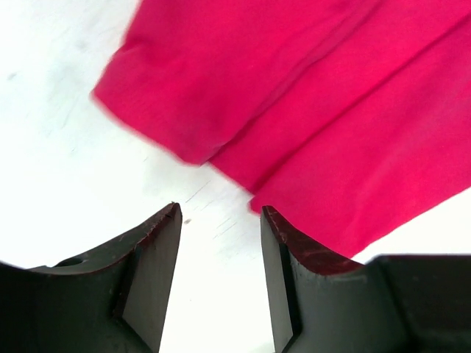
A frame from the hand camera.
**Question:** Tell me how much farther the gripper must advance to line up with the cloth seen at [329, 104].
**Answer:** roughly 68 mm

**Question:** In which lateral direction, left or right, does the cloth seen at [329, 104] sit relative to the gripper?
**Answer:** right

